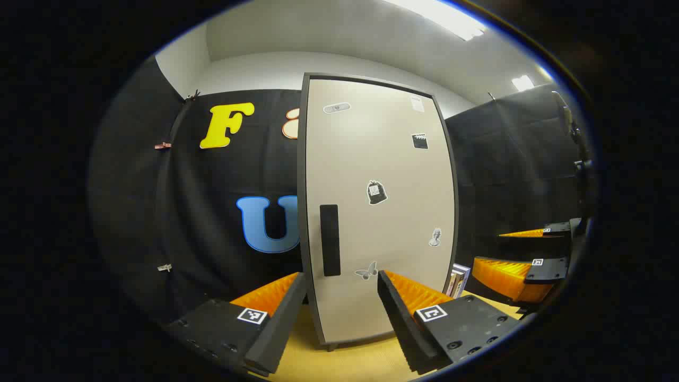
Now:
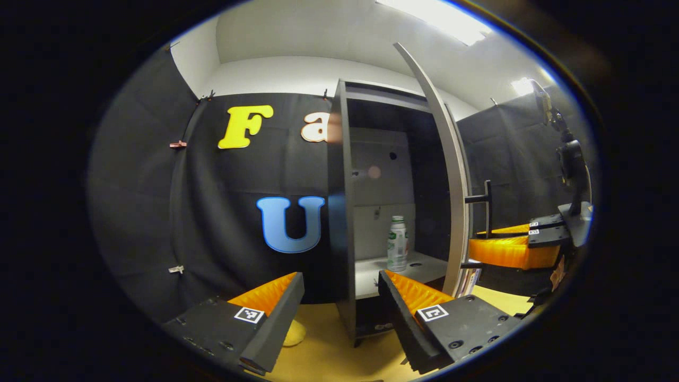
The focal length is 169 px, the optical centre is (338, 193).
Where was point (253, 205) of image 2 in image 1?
[233, 205]
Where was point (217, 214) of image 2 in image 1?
[200, 214]
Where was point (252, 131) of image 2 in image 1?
[233, 130]
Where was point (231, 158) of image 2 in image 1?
[212, 158]
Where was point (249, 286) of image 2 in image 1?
[236, 286]
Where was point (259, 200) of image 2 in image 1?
[238, 200]
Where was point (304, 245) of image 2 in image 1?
[284, 245]
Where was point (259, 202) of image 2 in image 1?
[238, 202]
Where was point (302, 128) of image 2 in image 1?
[283, 124]
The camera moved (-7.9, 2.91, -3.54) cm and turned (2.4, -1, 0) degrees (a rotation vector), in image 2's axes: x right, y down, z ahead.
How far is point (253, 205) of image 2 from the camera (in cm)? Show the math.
In image 1: (233, 205)
Lens distortion: too large to triangulate
Depth ≈ 73.0 cm
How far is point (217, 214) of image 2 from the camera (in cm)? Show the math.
In image 1: (200, 214)
Lens distortion: too large to triangulate
Depth ≈ 67.1 cm
